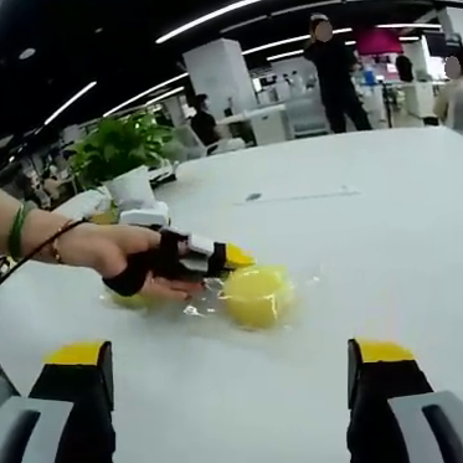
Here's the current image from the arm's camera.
I'd like to know the width of the translucent yellow silicone block at (257, 292).
A. 7.9 centimeters
B. 14.7 centimeters
A
Please identify which of the green wristband at (14, 238) and the potted plant at (117, 152) is nearest the camera.
A. the potted plant
B. the green wristband
B
How far does the white pot at (130, 190) lie from the point of view of this shot?
A. 157.0 centimeters
B. 80.3 centimeters
C. 41.1 centimeters
B
Work out how far the translucent yellow silicone block at (257, 292) is from the camera's viewpoint.
A. 17.4 centimeters
B. 27.4 centimeters
B
